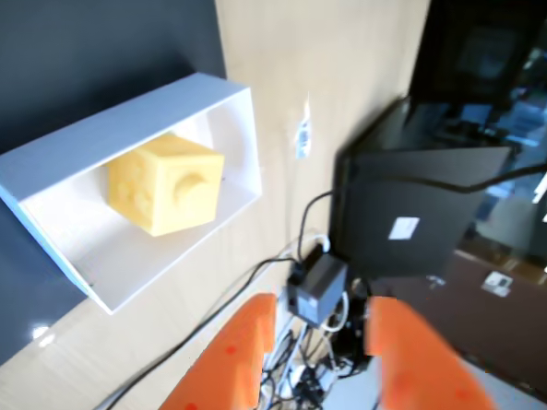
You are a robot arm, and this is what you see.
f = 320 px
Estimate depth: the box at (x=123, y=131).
16.0 cm

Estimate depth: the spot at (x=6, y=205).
15.8 cm

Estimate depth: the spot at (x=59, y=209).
18.1 cm

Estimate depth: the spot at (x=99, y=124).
16.7 cm

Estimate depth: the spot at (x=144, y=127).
16.1 cm

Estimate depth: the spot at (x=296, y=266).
46.1 cm

